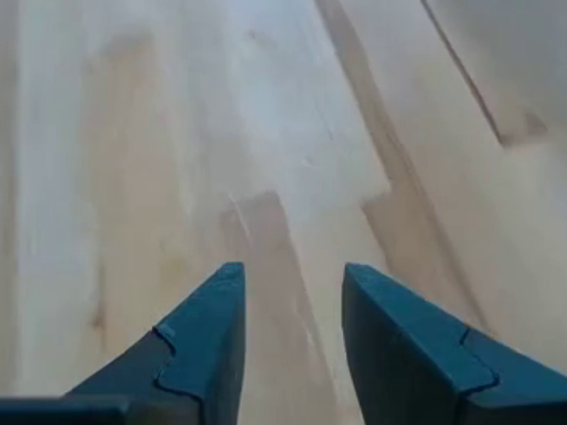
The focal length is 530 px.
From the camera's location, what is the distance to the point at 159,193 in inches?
9.59

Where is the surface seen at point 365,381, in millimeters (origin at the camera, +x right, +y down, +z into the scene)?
(14, 29, 93)

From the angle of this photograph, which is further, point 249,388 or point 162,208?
point 162,208

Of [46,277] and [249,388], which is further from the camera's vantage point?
[46,277]

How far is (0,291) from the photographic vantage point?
247mm

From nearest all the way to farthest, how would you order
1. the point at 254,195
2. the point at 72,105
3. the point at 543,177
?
the point at 543,177 < the point at 254,195 < the point at 72,105

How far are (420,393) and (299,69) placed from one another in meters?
0.198

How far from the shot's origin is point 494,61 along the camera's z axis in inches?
8.70

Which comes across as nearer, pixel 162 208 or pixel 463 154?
pixel 463 154

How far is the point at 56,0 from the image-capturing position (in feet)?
1.073

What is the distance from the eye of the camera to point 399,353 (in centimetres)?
7.9

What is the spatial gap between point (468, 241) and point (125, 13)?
0.750 ft

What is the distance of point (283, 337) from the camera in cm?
20.1

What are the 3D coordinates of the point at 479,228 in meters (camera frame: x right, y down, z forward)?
(0.070, 0.005, 0.196)

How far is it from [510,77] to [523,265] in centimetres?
7.8

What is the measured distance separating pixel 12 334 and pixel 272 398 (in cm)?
12.7

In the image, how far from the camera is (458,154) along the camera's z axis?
210mm

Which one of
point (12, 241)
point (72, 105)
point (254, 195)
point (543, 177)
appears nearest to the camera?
point (543, 177)

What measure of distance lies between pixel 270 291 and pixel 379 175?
0.063 m

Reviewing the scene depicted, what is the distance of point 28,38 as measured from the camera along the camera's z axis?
320mm

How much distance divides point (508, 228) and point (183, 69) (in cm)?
17.1

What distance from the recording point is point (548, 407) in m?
0.049

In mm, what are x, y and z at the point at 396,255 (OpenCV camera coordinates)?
(41, 16, 201)
